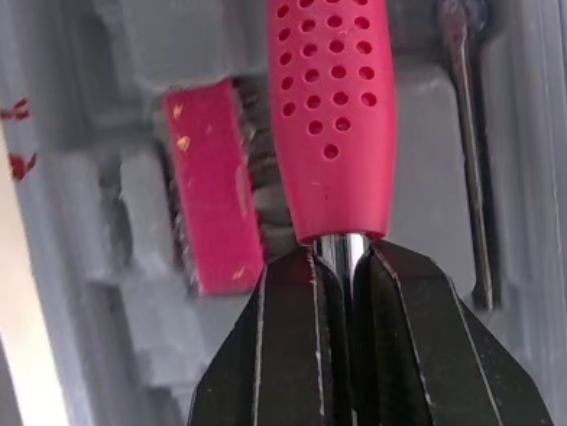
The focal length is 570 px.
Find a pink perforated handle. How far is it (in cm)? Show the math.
Pixel: (331, 42)
Edge pixels: (269, 62), (392, 58)
Apparent size = √((392 − 269)² + (62 − 58)²) = 123 px
Physical size ≈ 2.2 cm
Distance from the camera = focal length × physical size ÷ apparent size = 570 × 2.2 ÷ 123 = 10.2 cm
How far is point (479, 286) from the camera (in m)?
0.126
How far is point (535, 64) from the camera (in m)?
0.114
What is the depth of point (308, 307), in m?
0.072
